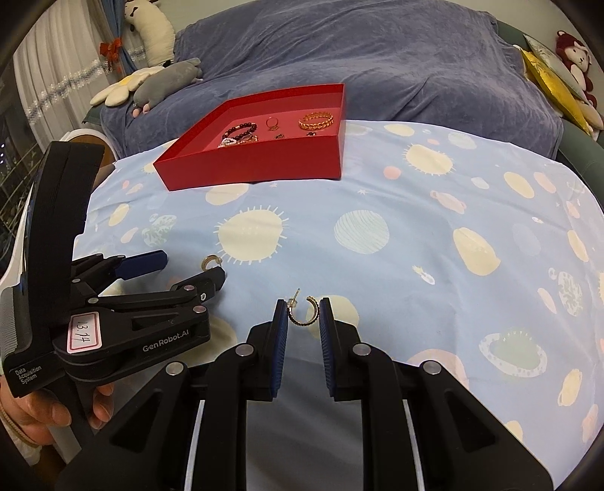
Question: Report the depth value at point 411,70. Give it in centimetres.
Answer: About 60.4 cm.

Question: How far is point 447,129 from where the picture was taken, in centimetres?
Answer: About 28.7 cm.

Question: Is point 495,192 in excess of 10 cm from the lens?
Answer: Yes.

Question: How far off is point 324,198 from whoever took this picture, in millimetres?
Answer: About 217 mm.

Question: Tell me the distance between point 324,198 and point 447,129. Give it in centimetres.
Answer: About 26.4 cm.

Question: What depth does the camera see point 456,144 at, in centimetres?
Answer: About 26.0 cm.

